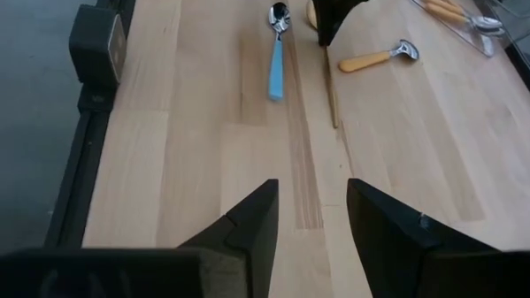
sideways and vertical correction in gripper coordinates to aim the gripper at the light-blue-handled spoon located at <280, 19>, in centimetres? It's 2.0 centimetres left and 7.3 centimetres up.
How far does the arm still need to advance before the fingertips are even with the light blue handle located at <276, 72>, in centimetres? It's 23.2 centimetres.
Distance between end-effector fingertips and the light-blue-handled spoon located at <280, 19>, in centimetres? Around 31.3 centimetres, I'd say.
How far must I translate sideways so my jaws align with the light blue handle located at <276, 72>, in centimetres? About 2.3 centimetres left, I think.
